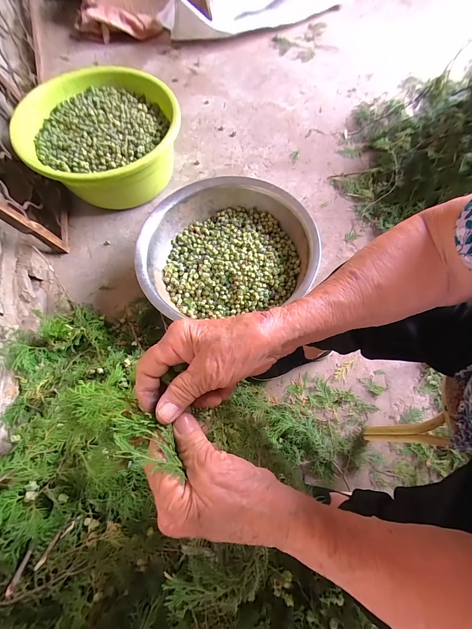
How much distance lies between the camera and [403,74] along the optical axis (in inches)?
55.17

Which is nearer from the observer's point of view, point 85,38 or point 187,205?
point 187,205

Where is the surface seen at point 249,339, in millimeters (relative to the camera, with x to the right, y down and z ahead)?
(11, 19, 203)

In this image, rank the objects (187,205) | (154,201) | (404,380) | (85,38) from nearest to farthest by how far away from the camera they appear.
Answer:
1. (404,380)
2. (187,205)
3. (154,201)
4. (85,38)

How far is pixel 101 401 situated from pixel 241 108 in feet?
4.012

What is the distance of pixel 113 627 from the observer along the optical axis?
0.411 metres

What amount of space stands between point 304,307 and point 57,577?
57.4cm

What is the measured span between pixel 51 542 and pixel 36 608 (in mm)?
97

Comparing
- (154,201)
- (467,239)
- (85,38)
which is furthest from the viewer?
(85,38)

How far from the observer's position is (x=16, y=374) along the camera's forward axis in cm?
68.4

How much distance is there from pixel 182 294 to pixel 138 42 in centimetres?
119.9

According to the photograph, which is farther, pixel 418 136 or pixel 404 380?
pixel 418 136

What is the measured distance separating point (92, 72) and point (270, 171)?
58.8 centimetres

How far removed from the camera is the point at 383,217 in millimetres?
835

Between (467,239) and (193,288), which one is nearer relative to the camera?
(467,239)

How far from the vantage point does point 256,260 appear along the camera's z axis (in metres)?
0.728

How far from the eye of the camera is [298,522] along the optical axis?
0.173m

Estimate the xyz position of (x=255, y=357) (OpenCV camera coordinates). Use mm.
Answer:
(16, 33, 204)

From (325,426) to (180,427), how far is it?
1.749ft

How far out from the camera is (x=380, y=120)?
0.991m

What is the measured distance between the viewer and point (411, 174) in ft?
2.710

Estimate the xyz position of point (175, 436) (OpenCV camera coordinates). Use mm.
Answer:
(-46, 96, 212)

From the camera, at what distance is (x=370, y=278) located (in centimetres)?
23.6
